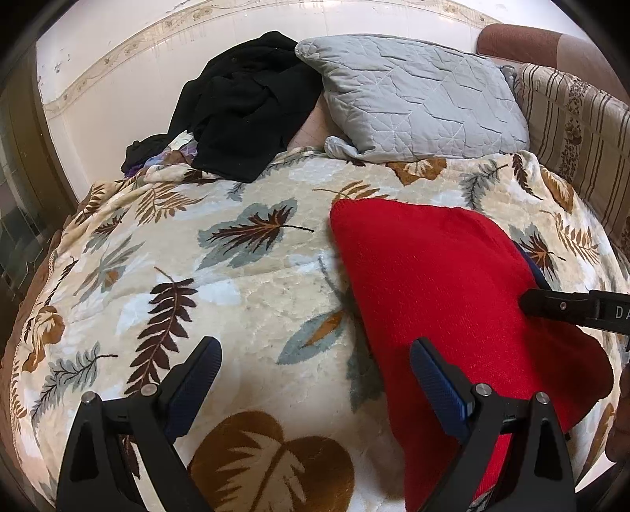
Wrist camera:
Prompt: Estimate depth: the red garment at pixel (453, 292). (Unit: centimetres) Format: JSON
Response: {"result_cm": 13.1}

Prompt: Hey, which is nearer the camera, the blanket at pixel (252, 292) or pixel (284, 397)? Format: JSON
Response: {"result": "pixel (284, 397)"}

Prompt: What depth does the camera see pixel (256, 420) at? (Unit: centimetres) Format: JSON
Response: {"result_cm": 14.6}

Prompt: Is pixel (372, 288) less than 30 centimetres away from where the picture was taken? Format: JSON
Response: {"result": true}

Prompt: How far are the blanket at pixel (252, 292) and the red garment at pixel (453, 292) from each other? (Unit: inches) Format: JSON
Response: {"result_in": 7.0}

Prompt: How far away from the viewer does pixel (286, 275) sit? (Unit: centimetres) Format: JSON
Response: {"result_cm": 24.3}

